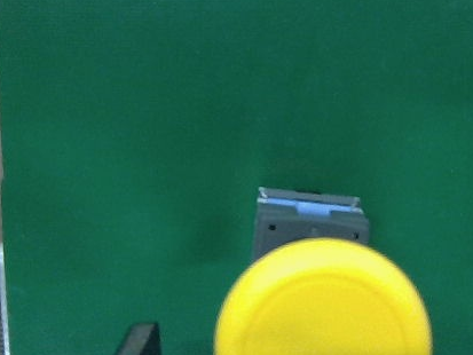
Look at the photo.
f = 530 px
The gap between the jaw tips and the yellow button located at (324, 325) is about 0.030 meters.
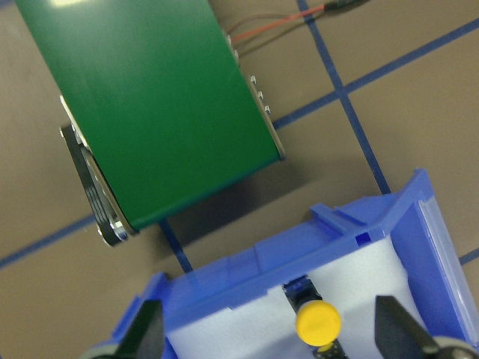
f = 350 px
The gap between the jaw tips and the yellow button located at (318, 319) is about 0.160 meters.
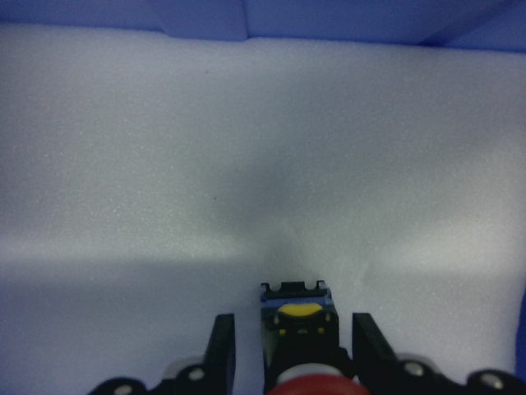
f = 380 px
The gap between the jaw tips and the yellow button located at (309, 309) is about 0.025 meters.
